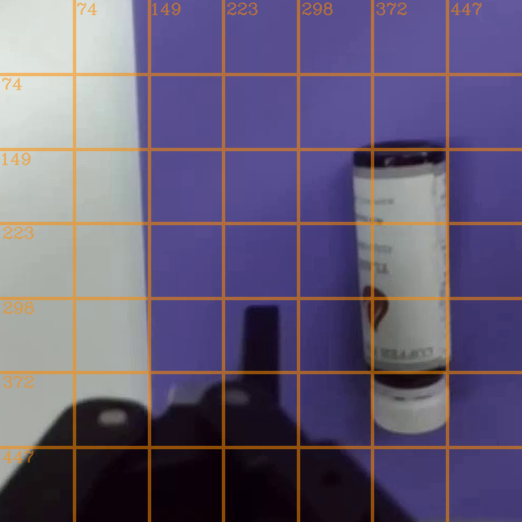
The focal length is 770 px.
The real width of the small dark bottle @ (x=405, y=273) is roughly 1.0 inches.
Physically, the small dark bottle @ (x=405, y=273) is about 3.3 inches in length.
